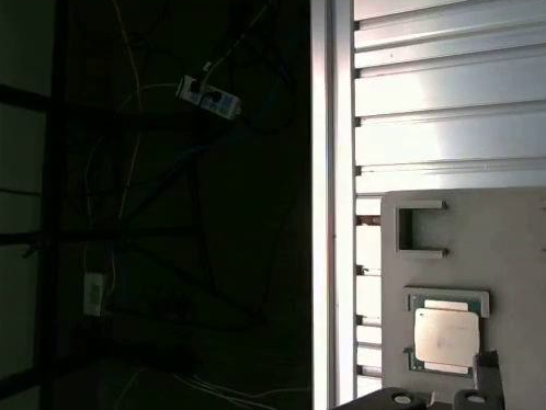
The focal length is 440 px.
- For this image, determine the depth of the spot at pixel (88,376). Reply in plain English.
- From the viewpoint of this photo, the spot at pixel (88,376) is 1.424 m away.
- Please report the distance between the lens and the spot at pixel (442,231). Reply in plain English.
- In this image, the depth of the spot at pixel (442,231) is roughly 0.274 m.
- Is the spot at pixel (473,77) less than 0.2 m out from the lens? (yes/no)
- no
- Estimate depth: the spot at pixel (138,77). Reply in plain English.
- Along the camera's viewing axis, the spot at pixel (138,77) is 1.365 m out.
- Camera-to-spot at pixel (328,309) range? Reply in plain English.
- The range from the camera to the spot at pixel (328,309) is 0.305 m.
